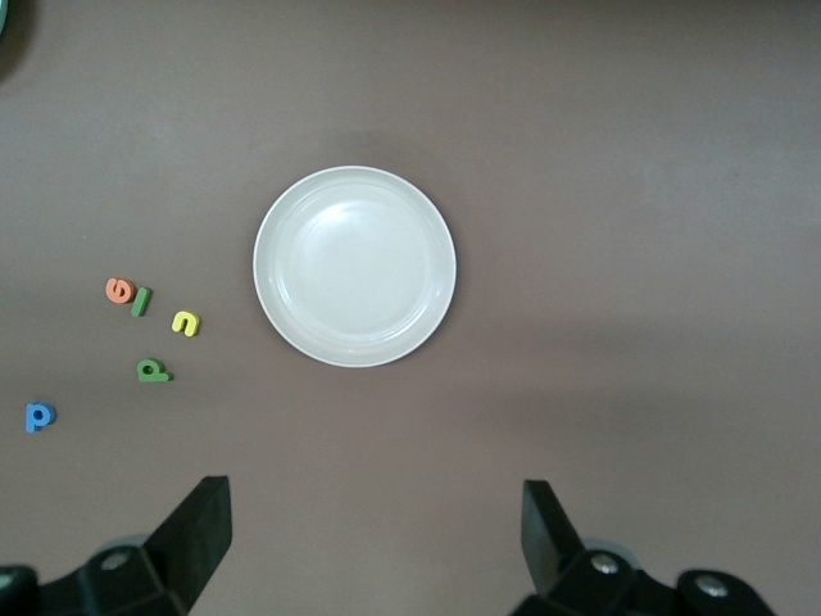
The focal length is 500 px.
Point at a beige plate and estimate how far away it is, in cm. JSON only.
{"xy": [354, 267], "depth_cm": 50.7}
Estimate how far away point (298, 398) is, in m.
0.537
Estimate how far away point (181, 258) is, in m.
0.510
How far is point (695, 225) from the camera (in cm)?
50.4
